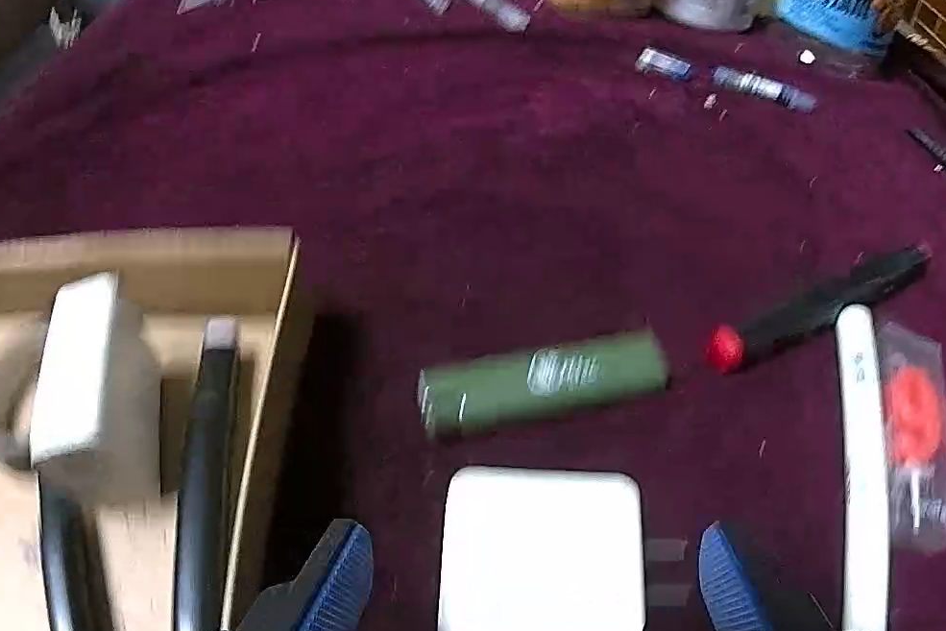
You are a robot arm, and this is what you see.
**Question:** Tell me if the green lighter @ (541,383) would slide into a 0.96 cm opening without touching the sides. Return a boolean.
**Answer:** false

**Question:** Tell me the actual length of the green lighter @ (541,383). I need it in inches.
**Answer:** 3.2 in

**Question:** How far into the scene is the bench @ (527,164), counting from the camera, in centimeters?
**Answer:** 25.9 cm

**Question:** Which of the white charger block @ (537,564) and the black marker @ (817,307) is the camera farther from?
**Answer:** the black marker

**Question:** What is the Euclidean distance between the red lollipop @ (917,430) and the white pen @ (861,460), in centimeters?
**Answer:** 3.5 cm

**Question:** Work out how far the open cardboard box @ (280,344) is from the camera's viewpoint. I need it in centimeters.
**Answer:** 15.6 cm

